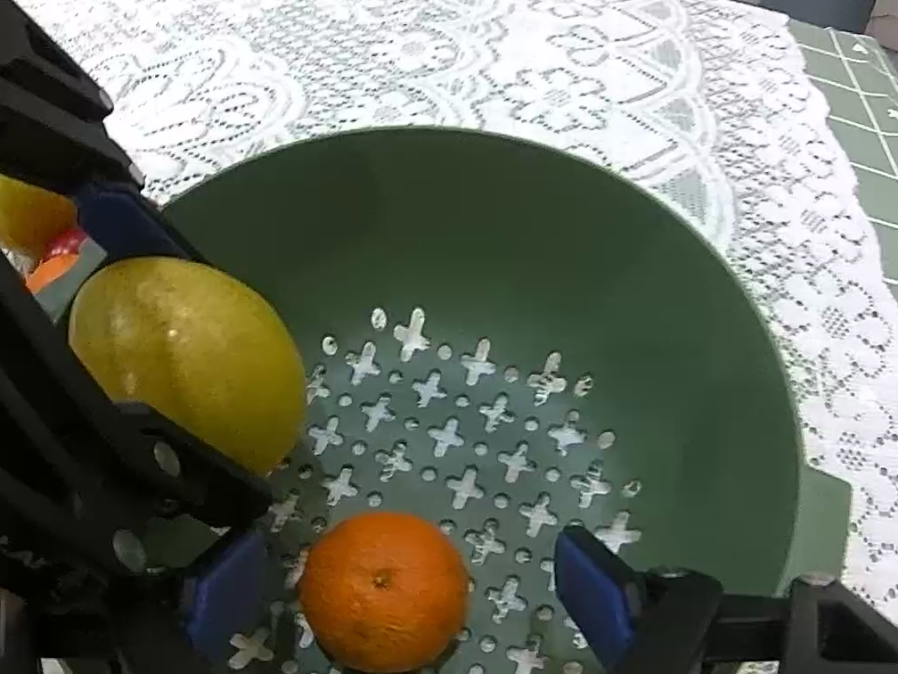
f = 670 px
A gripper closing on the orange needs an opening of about 1.8 inches.
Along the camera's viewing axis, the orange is 6.6 inches out.
